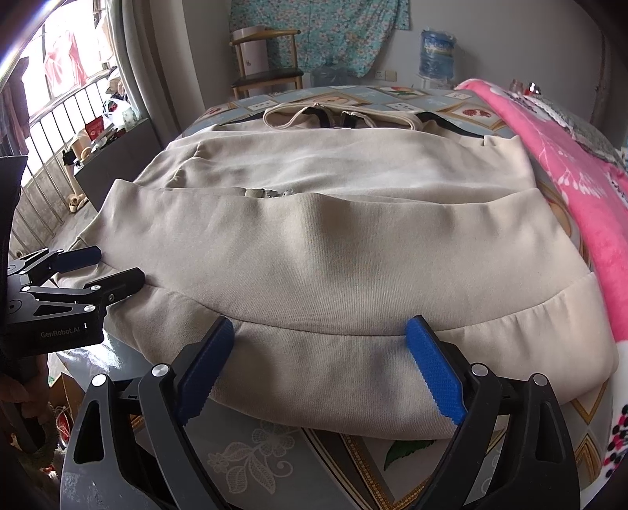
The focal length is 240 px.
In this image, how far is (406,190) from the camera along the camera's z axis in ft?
0.535

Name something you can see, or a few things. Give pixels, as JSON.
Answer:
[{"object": "pink plush blanket", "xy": [581, 188]}]

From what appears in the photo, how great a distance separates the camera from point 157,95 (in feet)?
3.352

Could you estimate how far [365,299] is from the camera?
0.124 m

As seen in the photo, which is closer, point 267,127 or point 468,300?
point 468,300

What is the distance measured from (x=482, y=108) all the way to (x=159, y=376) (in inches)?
23.46

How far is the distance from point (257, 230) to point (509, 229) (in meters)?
0.178

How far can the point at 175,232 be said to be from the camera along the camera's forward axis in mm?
167

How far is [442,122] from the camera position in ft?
0.886

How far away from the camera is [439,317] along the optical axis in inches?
4.47

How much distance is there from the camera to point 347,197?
0.160 meters

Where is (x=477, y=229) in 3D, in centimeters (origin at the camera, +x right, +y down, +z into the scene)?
(10.7, -1.9, 13.9)

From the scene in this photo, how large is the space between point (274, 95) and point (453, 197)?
19.94 inches

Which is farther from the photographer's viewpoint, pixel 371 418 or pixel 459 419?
pixel 371 418

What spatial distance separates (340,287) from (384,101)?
0.442 m

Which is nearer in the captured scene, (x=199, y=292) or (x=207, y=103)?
(x=199, y=292)

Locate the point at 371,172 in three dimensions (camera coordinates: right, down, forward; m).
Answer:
(0.045, -0.077, 0.205)

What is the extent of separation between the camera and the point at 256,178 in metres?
0.218
